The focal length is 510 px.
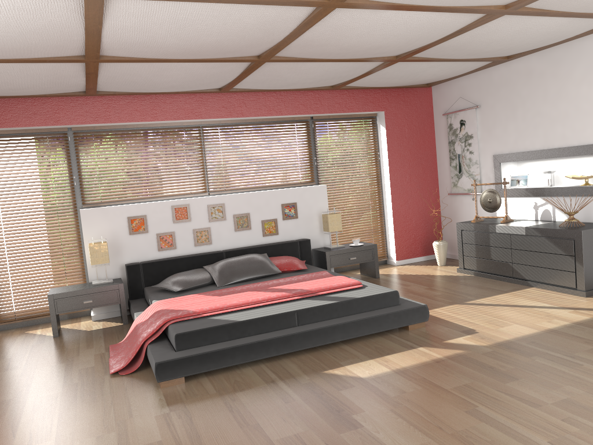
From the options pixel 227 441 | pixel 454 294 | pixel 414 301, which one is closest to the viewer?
pixel 227 441

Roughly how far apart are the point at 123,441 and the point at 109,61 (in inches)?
111

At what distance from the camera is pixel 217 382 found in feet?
11.3

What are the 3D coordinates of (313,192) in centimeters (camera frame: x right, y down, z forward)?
(21, -38, 644)

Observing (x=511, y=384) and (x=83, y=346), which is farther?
(x=83, y=346)

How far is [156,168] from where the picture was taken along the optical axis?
5985 mm

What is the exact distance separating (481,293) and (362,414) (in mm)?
2786

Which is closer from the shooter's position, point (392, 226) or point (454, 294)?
point (454, 294)

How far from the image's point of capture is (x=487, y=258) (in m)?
5.75

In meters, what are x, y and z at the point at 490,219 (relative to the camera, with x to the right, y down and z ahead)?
(2.34, -0.04, 6.19)

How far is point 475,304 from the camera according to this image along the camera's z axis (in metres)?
4.75

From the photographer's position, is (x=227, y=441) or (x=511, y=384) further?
(x=511, y=384)

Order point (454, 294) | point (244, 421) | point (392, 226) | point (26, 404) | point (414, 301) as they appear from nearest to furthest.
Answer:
point (244, 421), point (26, 404), point (414, 301), point (454, 294), point (392, 226)

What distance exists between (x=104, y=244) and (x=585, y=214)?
16.0 feet

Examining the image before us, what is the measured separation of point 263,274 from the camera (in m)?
5.34

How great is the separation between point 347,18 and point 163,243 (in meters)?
3.33

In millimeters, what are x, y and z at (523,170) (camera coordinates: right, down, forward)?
(2723, -622, 6167)

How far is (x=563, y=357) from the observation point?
10.8 feet

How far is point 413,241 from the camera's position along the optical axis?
715 centimetres

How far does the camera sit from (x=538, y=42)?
183 inches

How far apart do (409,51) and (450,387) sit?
10.1 ft

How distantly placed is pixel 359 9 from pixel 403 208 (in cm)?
400

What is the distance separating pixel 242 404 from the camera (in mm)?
3057
